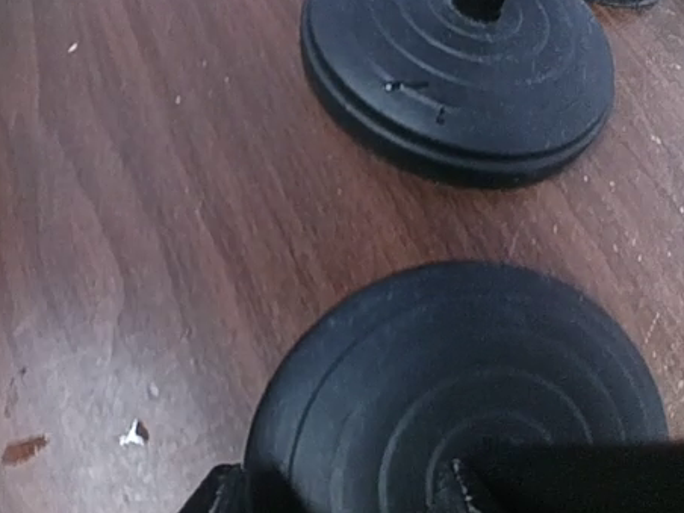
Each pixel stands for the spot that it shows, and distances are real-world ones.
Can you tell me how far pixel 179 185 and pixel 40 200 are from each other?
4.5 centimetres

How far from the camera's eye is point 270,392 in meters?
0.121

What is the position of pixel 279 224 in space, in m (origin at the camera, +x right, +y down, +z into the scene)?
(-0.017, -0.009, 0.140)

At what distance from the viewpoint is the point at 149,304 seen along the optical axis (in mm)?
129

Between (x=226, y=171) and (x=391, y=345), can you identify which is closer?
(x=391, y=345)

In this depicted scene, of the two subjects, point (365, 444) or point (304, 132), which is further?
point (304, 132)

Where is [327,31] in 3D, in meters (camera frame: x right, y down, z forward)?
(-0.004, -0.068, 0.145)

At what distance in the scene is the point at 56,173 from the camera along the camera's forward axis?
141 mm

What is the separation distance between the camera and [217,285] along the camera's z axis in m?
0.133

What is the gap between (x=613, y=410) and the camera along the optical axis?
0.114 metres

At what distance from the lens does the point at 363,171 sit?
0.484 ft

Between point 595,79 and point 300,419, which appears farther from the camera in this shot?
point 595,79

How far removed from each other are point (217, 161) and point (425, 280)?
0.069 m

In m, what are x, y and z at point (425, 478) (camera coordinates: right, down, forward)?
(0.019, 0.052, 0.111)

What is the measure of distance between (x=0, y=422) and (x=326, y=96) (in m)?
0.134

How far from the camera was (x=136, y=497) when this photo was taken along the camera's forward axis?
0.112 meters

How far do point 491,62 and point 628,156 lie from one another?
0.207 ft

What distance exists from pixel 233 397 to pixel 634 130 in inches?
6.30

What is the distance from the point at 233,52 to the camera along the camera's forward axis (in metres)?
0.160

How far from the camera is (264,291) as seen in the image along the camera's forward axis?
0.133 meters
